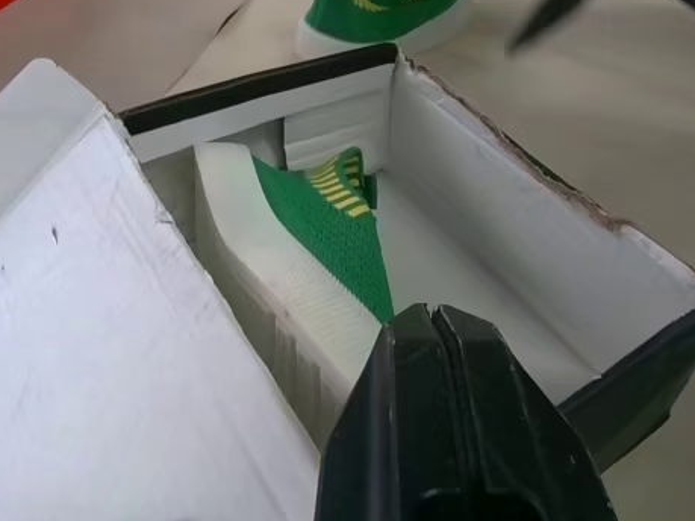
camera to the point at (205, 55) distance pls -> 0.363 m
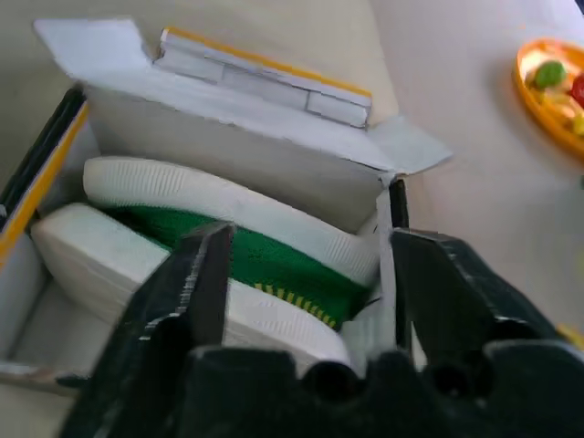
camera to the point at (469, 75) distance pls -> 0.366 m
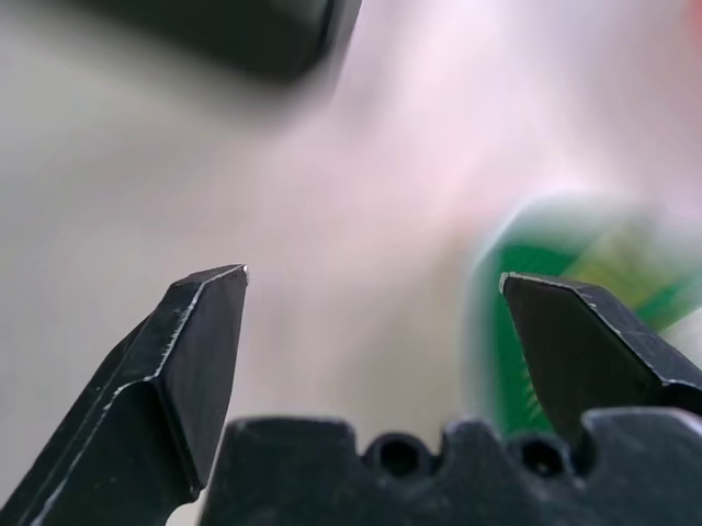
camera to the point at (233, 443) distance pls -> 0.053 m
